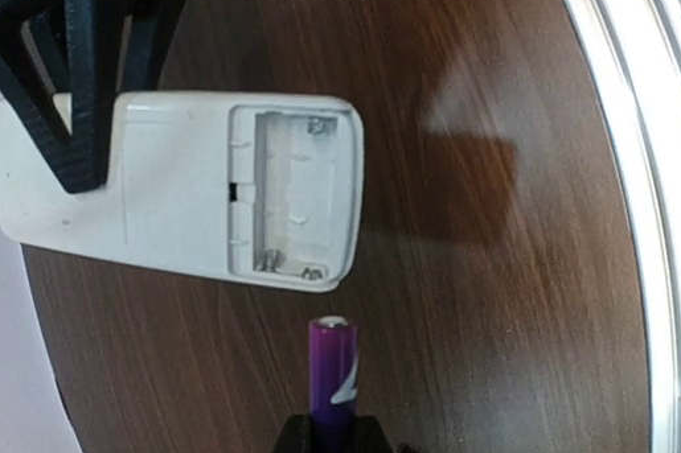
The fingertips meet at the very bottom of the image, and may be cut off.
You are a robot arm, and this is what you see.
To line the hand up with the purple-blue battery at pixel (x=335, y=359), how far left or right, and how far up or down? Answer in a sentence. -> Adjust 0.0 centimetres to the right and 2.4 centimetres up.
